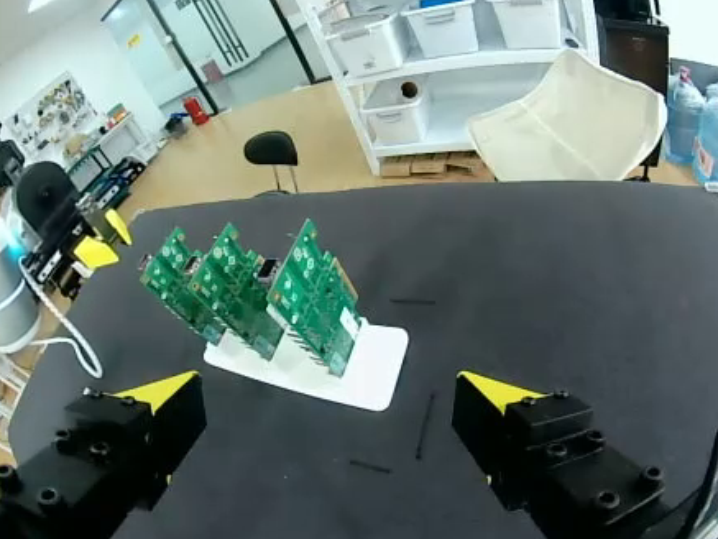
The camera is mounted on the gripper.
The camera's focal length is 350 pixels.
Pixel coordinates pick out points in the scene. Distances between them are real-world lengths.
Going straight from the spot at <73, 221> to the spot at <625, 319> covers 53.3 cm.
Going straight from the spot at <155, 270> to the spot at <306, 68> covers 356.3 cm.
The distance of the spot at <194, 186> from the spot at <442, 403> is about 283.4 cm.
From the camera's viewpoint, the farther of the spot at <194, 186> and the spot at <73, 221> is the spot at <194, 186>.
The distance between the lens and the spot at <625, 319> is 23.5 cm.
